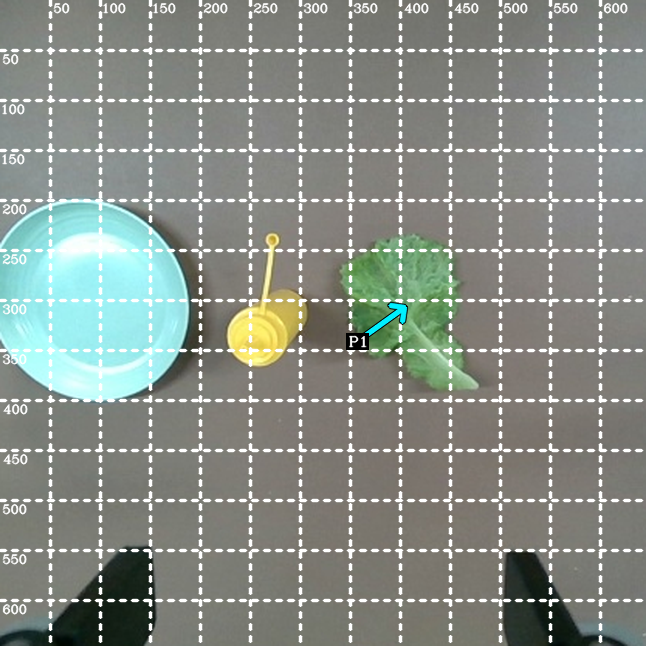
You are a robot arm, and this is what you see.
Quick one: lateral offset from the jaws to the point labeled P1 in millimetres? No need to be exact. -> Right 45 millimetres.
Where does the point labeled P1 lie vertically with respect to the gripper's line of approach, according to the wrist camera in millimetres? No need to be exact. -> Up 48 millimetres.
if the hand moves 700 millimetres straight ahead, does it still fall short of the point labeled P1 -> No.
